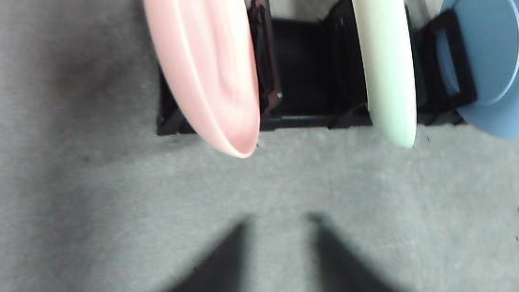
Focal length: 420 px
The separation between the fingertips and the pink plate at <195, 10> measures 10 inches.
